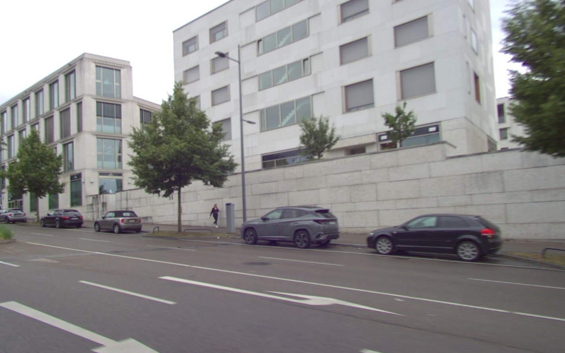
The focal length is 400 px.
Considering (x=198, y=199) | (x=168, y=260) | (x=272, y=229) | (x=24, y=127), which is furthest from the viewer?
(x=24, y=127)

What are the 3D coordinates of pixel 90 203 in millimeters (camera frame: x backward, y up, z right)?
(-39431, -2677, -20062)

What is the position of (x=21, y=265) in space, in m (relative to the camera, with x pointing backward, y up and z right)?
(-9.69, -2.27, -6.89)

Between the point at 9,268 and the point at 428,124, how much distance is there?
23.4 m

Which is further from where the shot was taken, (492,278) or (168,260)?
(168,260)

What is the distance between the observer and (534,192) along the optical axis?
18.2 metres

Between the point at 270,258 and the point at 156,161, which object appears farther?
the point at 156,161

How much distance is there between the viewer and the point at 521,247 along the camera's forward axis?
1546 cm

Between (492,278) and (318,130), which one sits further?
(318,130)

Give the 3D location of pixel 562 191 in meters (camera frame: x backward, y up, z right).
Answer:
(-17.64, -0.65, 11.38)

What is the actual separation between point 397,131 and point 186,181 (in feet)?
41.1

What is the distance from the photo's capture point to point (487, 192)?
19.1 meters

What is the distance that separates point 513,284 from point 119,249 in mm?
12409

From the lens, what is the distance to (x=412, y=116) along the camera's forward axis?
22547 mm

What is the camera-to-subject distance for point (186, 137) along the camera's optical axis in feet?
67.2

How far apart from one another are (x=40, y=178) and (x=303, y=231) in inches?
1061

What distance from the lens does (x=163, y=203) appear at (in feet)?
107

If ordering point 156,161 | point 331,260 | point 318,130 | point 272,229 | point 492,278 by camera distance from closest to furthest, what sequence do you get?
point 492,278 < point 331,260 < point 272,229 < point 156,161 < point 318,130

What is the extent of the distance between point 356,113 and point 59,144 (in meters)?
35.0

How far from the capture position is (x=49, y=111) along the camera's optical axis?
4669cm

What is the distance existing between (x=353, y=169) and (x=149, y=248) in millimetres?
12327

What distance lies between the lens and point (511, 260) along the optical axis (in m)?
12.9

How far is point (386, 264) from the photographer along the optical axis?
11783 millimetres
